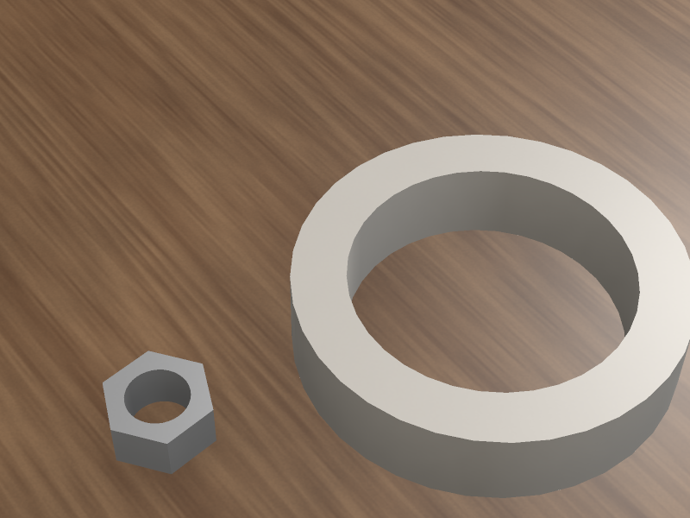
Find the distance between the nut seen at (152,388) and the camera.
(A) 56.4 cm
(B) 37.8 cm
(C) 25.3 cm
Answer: B
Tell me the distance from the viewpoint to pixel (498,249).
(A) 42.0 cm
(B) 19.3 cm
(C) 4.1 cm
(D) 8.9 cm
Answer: A
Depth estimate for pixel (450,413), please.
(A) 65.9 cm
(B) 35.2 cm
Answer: B
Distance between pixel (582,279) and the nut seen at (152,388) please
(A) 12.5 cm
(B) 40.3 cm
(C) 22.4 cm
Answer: A
